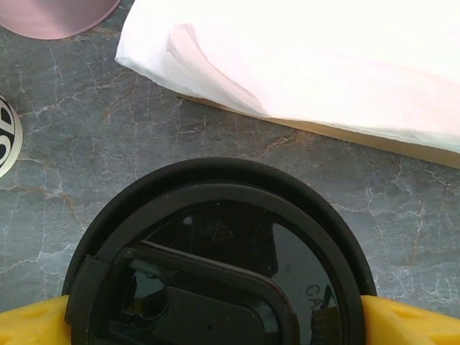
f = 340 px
Q: Which way must the lid at pixel (217, 279) move to reach the napkins at pixel (329, 56), left or right?
[A] right
[B] left
A: [A] right
Q: To end up at the lid at pixel (217, 279), does the napkins at pixel (329, 56) have to move farther from the camera or closer to it?
[A] farther
[B] closer
A: [B] closer
Q: Up or down in the image: which way must the lid at pixel (217, 279) move to reach the napkins at pixel (329, 56)?
[A] down
[B] up
A: [B] up
